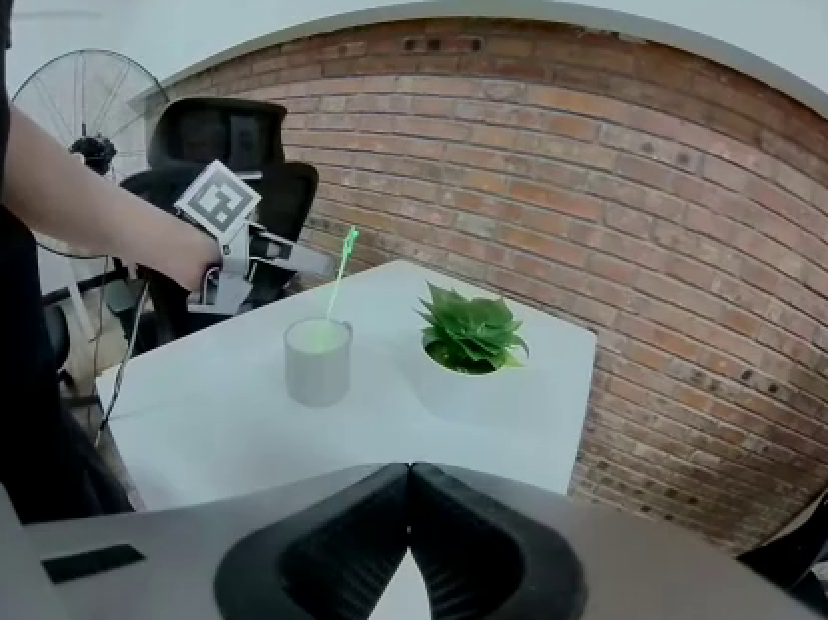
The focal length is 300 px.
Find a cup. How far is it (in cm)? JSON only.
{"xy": [318, 361], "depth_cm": 35.2}
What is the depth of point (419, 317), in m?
0.635
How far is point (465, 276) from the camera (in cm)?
85.9
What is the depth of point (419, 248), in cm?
90.1
